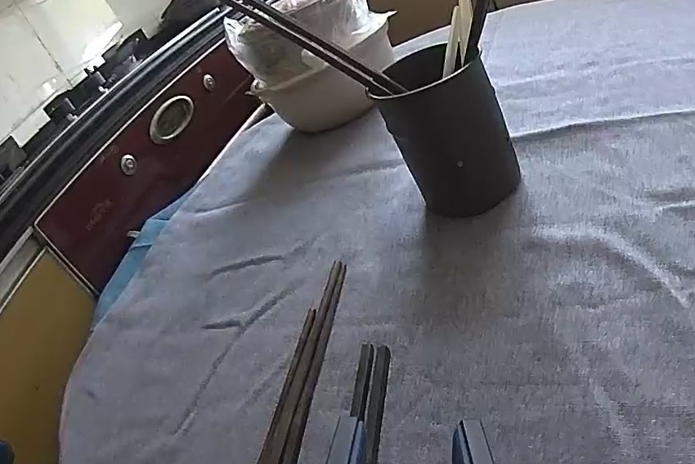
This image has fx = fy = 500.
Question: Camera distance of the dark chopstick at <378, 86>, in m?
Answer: 0.316

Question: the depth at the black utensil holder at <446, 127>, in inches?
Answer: 11.8

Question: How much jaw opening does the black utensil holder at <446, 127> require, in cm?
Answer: 7.2

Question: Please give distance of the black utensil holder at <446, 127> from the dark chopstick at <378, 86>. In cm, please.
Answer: 5.9

